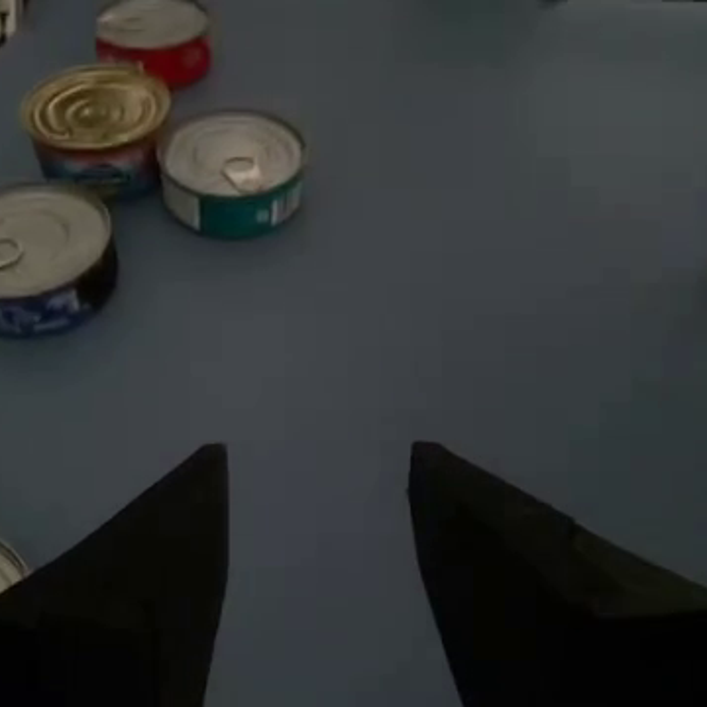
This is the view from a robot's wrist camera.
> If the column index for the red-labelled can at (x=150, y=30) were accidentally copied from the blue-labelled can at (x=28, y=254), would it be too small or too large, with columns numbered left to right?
too small
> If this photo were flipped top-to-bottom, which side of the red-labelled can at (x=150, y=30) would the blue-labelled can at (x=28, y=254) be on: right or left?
left
